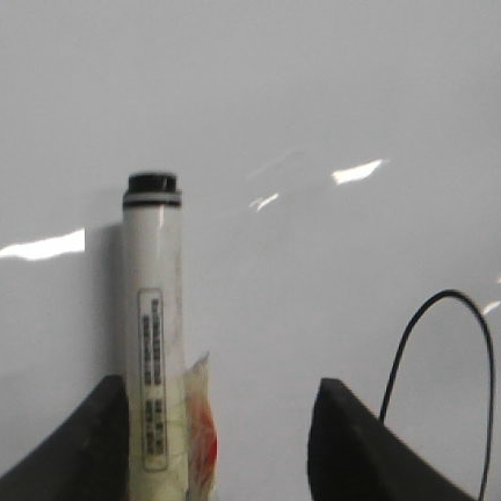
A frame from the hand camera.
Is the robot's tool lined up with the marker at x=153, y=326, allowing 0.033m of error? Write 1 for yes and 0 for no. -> 1
